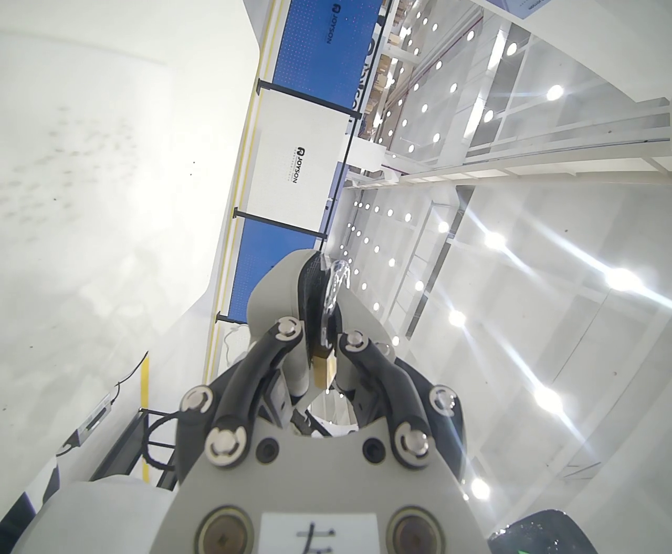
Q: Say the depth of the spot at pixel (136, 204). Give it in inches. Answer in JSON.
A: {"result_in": 11.1}
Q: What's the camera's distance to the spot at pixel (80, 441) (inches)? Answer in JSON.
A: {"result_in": 47.1}
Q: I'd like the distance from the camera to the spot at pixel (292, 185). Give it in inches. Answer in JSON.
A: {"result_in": 126.6}
